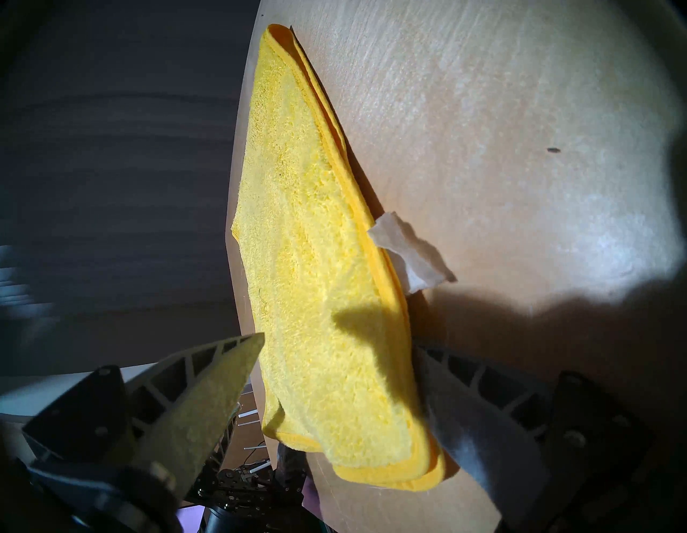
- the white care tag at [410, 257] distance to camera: 0.100 m
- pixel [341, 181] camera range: 0.132 m
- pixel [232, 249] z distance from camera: 0.567 m
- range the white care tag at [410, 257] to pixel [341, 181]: 0.058 m
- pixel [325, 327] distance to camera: 0.155 m
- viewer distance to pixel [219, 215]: 1.365 m
